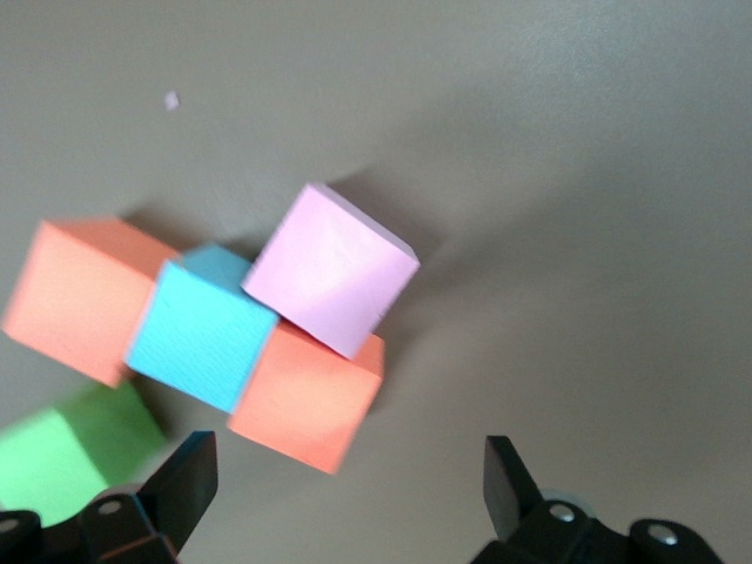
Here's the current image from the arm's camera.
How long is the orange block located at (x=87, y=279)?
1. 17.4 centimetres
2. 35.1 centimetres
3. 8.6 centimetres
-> 3. 8.6 centimetres
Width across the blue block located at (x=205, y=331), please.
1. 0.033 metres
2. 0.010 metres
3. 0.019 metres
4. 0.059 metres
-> 4. 0.059 metres
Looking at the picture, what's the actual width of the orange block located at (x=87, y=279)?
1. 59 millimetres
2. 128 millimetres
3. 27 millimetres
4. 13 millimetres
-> 1. 59 millimetres
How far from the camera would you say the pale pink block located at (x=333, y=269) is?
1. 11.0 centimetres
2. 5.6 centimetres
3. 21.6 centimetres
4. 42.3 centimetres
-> 3. 21.6 centimetres
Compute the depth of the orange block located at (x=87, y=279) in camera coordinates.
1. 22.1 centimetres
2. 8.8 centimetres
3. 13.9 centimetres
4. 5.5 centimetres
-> 1. 22.1 centimetres
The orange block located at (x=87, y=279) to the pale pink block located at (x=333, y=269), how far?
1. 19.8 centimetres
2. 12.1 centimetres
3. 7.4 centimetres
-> 2. 12.1 centimetres
